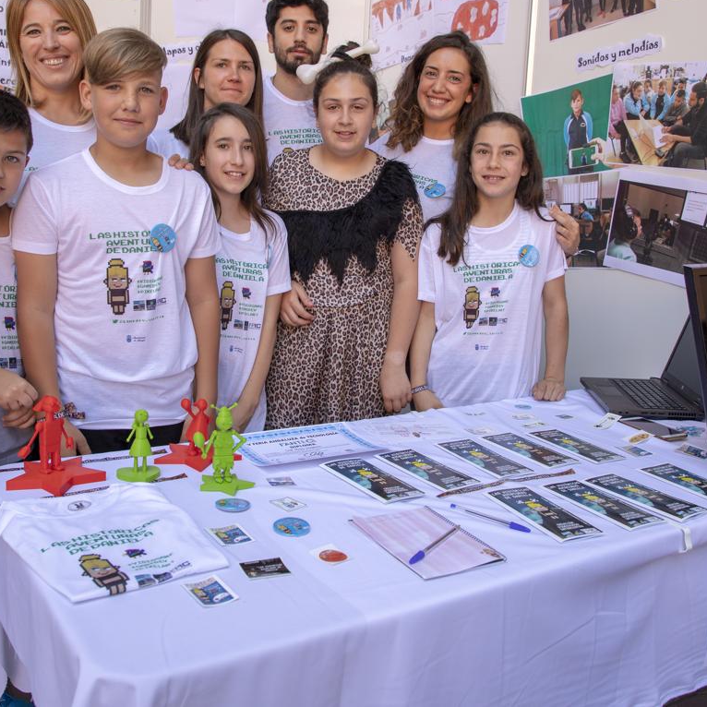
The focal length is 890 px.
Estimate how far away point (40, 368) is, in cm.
177.5
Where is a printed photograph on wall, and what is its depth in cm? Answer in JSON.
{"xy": [671, 222], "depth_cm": 237.5}
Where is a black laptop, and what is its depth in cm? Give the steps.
Location: (656, 389)
Edges: (599, 403), (700, 374)
Span in pixels = sqrt((700 - 599)^2 + (403 - 374)^2) = 105 px
True span: about 25.1 cm
Distance from the camera = focal length * true span / span in pixels = 890 * 25.1 / 105 = 212.8 cm
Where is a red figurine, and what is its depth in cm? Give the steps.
Location: (51, 454)
Edges: (47, 396), (55, 496)
Span in pixels = sqrt((55 - 47)^2 + (496 - 396)^2) = 100 px
True span: about 16.6 cm
Distance from the camera = focal length * true span / span in pixels = 890 * 16.6 / 100 = 147.7 cm
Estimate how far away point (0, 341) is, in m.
1.811
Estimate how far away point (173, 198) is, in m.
1.862
